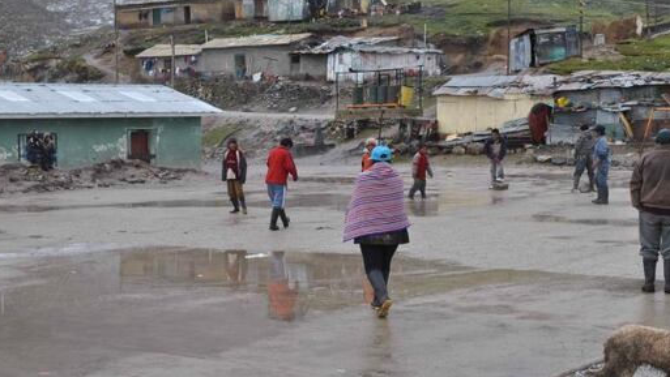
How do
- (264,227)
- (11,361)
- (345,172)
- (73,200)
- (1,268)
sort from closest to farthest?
(11,361) → (1,268) → (264,227) → (73,200) → (345,172)

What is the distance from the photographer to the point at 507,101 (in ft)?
150

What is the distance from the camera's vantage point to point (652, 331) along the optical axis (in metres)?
7.41

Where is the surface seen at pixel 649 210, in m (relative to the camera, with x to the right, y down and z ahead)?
(3.26, 0.23, 11.93)

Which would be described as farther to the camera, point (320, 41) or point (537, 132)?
point (320, 41)

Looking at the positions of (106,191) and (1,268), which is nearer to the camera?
(1,268)

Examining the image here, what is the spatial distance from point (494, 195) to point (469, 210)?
14.8 feet

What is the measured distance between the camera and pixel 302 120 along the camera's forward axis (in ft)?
177

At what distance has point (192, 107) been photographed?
132 ft

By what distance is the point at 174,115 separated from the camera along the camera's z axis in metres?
39.2

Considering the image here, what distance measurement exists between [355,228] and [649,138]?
3195 cm

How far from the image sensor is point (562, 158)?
39.8 metres

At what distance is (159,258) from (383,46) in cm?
5655

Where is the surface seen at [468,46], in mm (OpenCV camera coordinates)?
(8837, -9443, 76781)

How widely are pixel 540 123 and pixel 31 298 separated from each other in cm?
3360

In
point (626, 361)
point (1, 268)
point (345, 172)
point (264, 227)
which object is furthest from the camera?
point (345, 172)

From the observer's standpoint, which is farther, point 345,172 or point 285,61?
point 285,61

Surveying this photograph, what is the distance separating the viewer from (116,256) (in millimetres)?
16124

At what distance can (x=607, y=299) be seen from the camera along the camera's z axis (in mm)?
11565

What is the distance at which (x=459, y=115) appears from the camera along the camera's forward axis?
47.3m

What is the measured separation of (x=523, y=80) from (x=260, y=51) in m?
29.5

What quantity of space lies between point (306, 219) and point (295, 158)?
27.6 metres

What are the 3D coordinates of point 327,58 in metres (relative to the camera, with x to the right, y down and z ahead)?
(-0.46, -7.65, 67.97)
